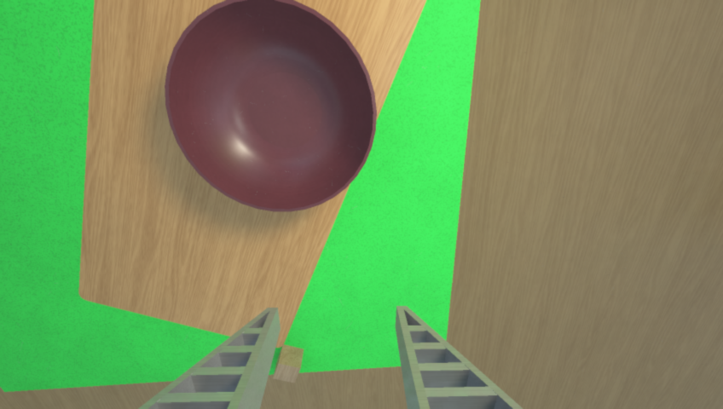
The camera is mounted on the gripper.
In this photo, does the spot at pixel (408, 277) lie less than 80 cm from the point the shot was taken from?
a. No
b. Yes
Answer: b
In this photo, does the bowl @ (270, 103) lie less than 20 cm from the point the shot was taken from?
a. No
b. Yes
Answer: a
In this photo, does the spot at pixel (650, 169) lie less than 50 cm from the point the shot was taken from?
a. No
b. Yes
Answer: a
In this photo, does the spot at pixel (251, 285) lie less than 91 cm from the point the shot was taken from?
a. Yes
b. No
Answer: a
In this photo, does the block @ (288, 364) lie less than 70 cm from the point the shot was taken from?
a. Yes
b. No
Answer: a
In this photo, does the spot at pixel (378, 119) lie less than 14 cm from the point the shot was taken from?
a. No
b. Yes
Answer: a
